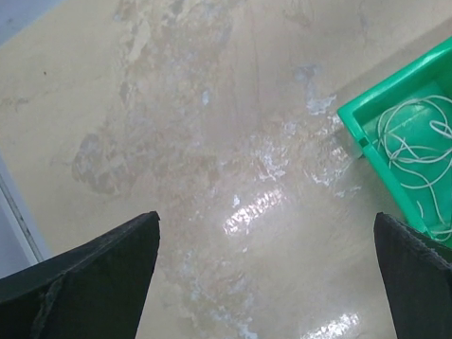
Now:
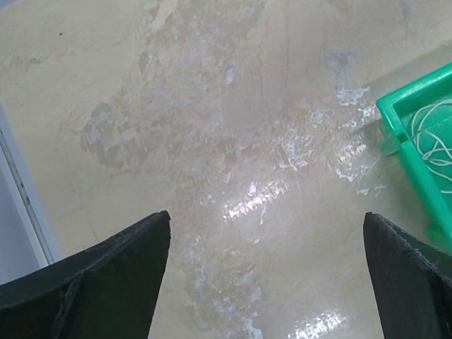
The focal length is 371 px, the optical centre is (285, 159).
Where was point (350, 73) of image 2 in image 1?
[317, 84]
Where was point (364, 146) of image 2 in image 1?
[336, 151]
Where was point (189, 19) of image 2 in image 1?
[163, 48]
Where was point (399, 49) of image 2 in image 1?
[360, 57]
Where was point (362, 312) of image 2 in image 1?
[349, 308]
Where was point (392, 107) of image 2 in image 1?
[352, 115]
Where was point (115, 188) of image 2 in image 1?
[108, 213]
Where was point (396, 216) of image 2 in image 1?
[372, 214]
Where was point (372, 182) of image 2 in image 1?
[347, 184]
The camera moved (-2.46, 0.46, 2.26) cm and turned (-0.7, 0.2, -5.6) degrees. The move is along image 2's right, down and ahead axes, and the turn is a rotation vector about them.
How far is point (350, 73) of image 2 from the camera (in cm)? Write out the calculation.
Match in image 1: (317, 84)
Lens distortion: small
Without the rotation = (317, 84) rotated by (0.7, -0.2, 5.6) degrees = (323, 83)
Parallax in x = 323 - 350 = -27 px
Pixels from centre = 323 - 285 = 38 px
Depth = (focal length × move right - pixels from centre × move ahead) / parallax = (371 × (-2.46) - 38 × 2.26) / (-27) = (-912.66 - 85.88) / (-27) = -998.54 / (-27) = 37.0 cm
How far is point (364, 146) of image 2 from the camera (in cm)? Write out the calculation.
Match in image 1: (336, 151)
Lens distortion: small
Without the rotation = (336, 151) rotated by (0.7, -0.2, 5.6) degrees = (335, 151)
Parallax in x = 335 - 364 = -29 px
Pixels from centre = 335 - 285 = 50 px
Depth = (focal length × move right - pixels from centre × move ahead) / parallax = (371 × (-2.46) - 50 × 2.26) / (-29) = (-912.66 - 113) / (-29) = -1025.66 / (-29) = 35.4 cm
